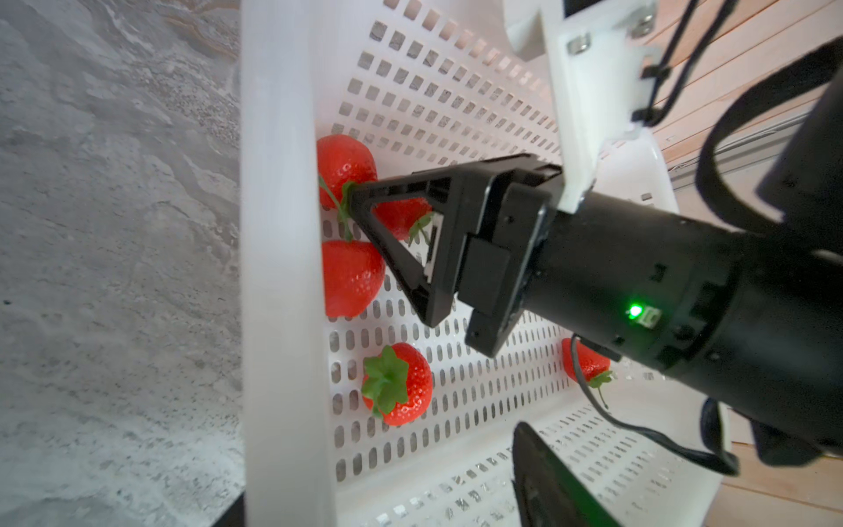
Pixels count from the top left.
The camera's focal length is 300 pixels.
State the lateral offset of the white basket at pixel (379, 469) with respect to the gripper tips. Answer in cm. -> left 1.9 centimetres
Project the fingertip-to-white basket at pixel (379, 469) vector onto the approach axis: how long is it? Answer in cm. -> about 3.3 centimetres
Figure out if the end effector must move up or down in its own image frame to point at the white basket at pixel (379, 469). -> down
